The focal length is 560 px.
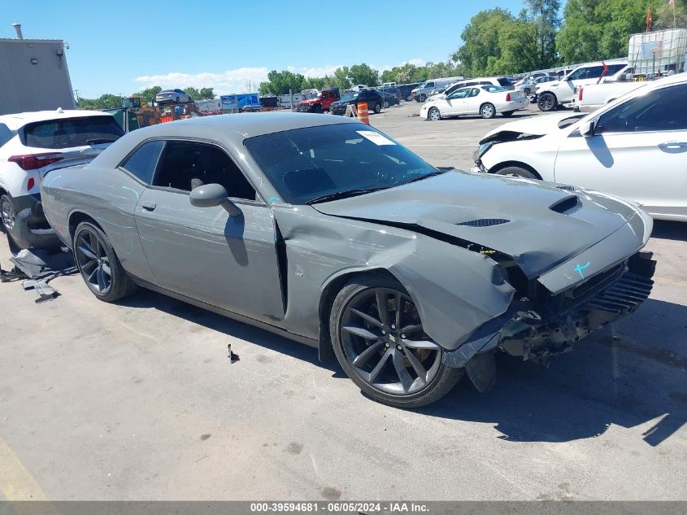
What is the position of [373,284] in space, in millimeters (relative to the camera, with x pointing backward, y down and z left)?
(-3092, 148, -166)

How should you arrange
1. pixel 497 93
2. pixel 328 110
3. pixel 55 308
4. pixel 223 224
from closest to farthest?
pixel 223 224, pixel 55 308, pixel 497 93, pixel 328 110

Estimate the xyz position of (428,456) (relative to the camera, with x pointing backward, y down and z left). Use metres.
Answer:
(-2.87, 1.02, -0.43)

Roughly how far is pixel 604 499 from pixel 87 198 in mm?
4583

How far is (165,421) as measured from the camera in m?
3.38

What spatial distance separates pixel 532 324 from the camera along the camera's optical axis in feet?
9.18

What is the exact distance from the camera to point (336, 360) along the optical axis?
3855 millimetres

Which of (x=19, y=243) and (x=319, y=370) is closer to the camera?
(x=319, y=370)

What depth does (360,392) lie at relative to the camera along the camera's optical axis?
3518mm

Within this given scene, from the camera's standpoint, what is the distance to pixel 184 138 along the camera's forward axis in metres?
4.34

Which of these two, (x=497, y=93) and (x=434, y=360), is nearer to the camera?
(x=434, y=360)

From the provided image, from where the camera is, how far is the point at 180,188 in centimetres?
445

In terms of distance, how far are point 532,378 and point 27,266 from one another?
5772 mm

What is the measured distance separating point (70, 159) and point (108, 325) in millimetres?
2739

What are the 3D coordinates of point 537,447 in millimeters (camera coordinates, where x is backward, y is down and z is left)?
(-2859, 969, -994)

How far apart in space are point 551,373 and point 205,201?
8.04 ft

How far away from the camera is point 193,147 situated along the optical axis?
4328mm

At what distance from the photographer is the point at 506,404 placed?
10.7 ft

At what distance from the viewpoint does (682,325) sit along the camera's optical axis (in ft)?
13.3

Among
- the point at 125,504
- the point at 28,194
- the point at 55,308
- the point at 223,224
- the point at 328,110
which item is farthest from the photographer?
the point at 328,110

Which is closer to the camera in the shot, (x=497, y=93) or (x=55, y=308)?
(x=55, y=308)

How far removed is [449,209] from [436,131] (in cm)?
1851

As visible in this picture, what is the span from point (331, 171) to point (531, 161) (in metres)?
3.33
